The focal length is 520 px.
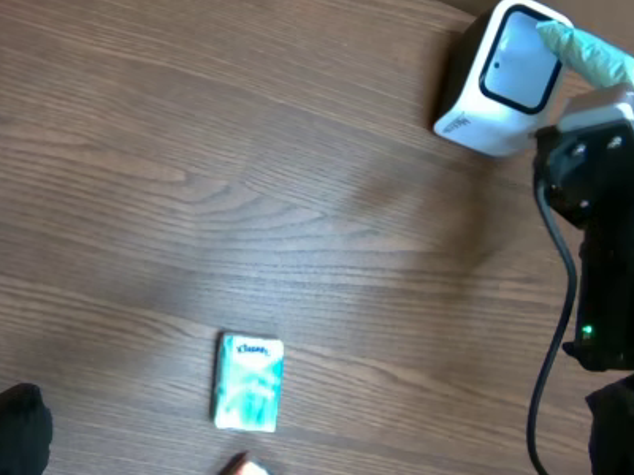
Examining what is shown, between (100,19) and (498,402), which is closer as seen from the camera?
(100,19)

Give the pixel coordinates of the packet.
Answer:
(601, 62)

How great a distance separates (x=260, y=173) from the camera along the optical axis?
18.30 inches

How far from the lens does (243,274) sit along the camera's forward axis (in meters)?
0.451

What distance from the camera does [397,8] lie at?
1.709 feet

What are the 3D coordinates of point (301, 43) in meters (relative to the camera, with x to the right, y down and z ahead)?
(-0.015, -0.185, 0.488)

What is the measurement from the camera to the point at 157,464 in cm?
41.7

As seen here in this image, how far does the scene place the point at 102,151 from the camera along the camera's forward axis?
0.426 m

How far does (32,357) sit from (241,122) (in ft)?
0.857

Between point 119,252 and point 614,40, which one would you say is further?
point 614,40

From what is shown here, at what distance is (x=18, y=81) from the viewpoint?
41.2 cm

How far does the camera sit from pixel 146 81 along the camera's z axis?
442 millimetres

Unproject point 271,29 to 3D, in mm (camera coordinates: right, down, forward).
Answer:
(-43, -196, 480)

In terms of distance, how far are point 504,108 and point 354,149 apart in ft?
0.462

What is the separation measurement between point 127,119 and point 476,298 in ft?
1.210

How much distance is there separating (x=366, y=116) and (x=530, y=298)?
251mm

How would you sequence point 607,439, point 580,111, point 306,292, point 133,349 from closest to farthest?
1. point 607,439
2. point 580,111
3. point 133,349
4. point 306,292

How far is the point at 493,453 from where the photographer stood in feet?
1.665

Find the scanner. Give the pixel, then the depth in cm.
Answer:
(504, 76), 46.5 cm
